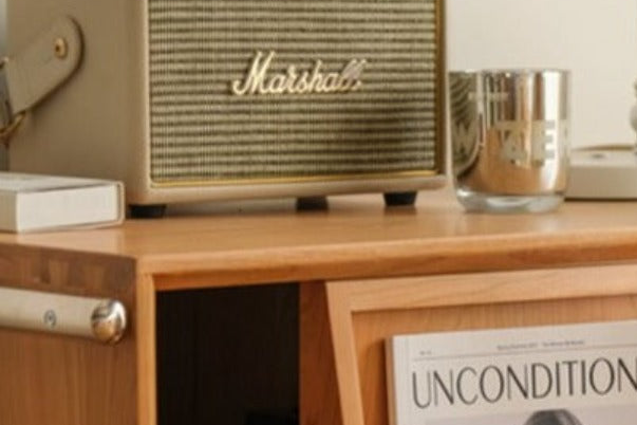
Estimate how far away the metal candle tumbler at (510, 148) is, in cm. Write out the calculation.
Edges: (509, 69), (509, 211)
Physical span ≈ 8.3 cm
Span in pixels = 211 − 69 = 142 px
Focal length ≈ 3430 px
Depth = focal length × physical span / span in pixels = 3430 × 8.3 / 142 = 200.5 cm
